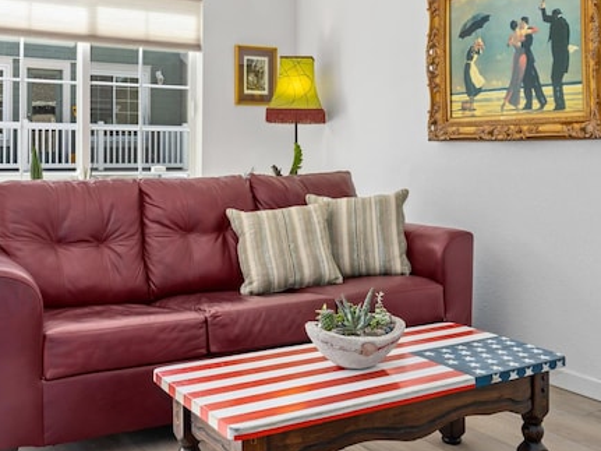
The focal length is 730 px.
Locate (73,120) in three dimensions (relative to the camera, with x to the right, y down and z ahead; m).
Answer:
(-1.40, -0.65, 4.41)

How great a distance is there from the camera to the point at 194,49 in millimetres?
4680

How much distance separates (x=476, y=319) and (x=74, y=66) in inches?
109

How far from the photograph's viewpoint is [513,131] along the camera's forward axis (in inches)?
138

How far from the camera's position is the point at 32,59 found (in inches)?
167

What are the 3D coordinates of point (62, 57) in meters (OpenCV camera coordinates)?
(-1.45, -1.02, 4.35)

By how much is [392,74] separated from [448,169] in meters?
0.75

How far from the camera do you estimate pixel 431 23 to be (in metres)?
3.96

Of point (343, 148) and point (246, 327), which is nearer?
point (246, 327)

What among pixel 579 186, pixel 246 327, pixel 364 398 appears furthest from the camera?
pixel 579 186

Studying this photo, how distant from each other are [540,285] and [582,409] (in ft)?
1.98

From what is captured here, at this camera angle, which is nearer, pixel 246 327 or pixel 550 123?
pixel 246 327

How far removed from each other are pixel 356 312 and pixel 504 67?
189 cm

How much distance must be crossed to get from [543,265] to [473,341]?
1115 mm

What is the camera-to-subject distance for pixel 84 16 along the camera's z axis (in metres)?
4.29

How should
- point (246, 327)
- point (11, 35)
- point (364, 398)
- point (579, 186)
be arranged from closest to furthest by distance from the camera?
point (364, 398) → point (246, 327) → point (579, 186) → point (11, 35)

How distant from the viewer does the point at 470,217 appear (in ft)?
12.6

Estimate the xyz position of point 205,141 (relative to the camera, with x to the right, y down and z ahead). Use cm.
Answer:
(-63, -55, 479)

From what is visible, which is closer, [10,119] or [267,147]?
[10,119]

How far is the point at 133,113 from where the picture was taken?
15.1ft

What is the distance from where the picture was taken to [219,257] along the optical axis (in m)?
3.23

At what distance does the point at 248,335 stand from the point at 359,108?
7.34 ft

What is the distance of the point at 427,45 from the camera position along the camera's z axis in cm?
400
